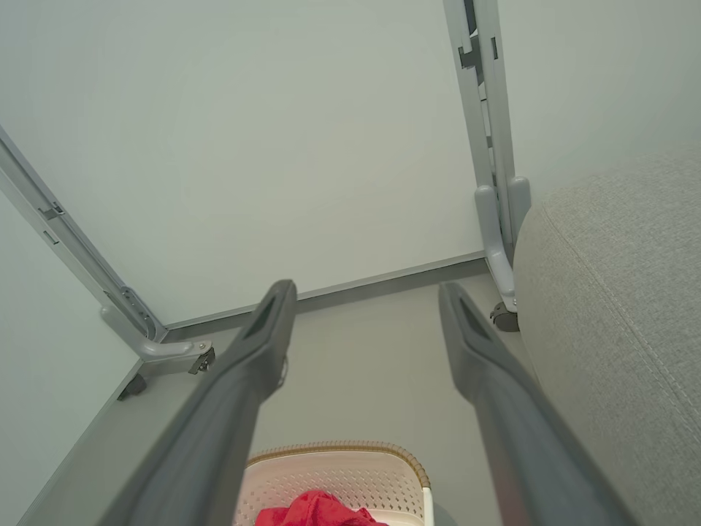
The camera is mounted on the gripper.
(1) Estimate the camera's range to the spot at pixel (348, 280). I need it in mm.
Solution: I'd estimate 914mm.
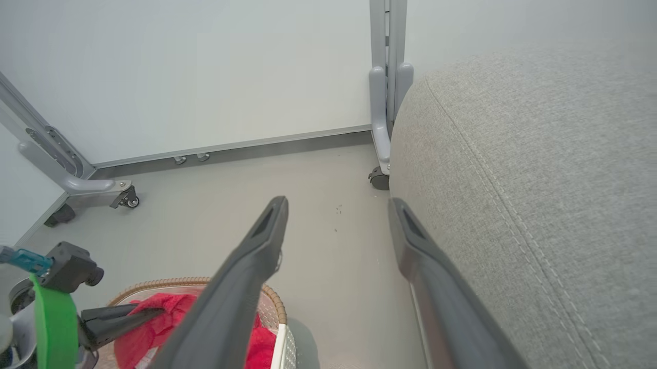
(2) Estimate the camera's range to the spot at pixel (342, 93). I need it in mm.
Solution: I'd estimate 665mm.
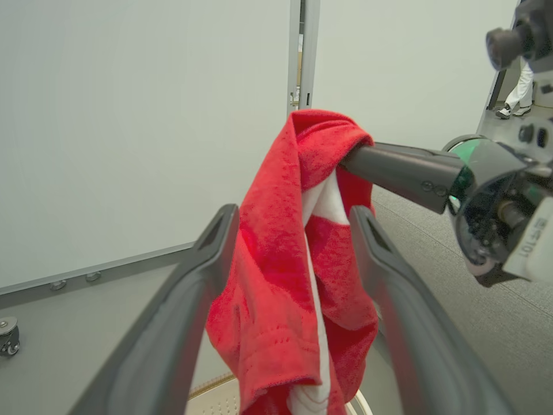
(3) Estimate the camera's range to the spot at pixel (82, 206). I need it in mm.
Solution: I'd estimate 680mm.
